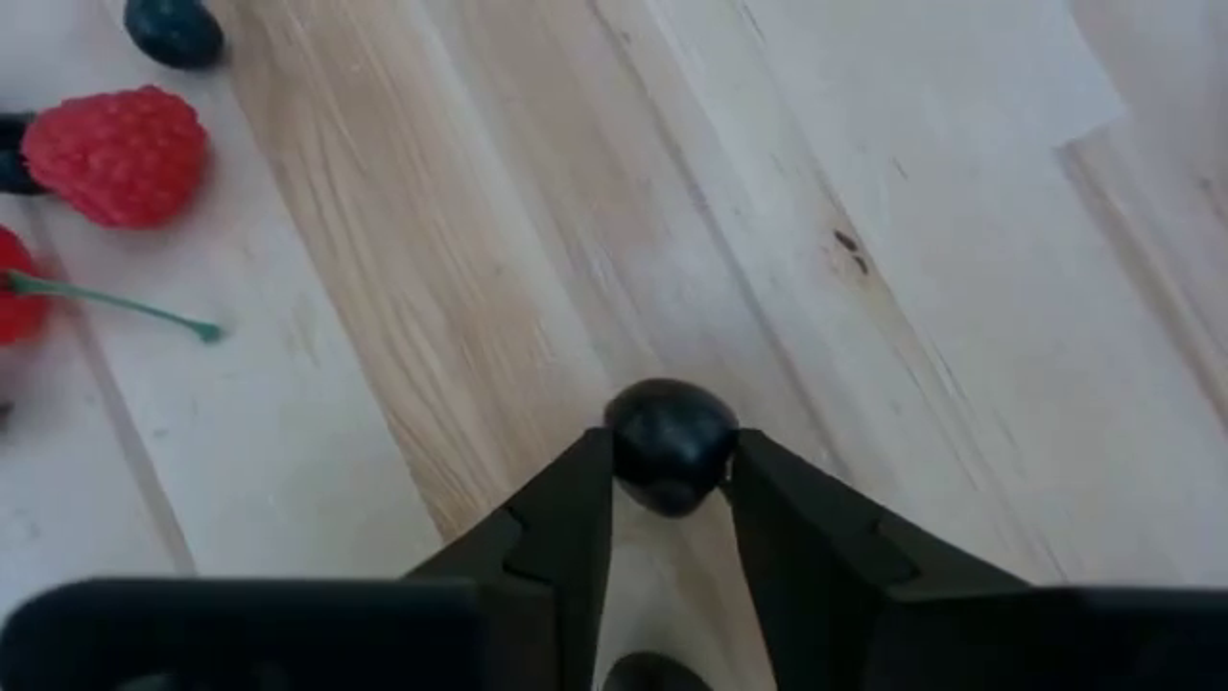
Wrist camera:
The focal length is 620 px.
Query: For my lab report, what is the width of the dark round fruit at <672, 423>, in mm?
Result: 23
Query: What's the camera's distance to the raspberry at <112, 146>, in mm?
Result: 108
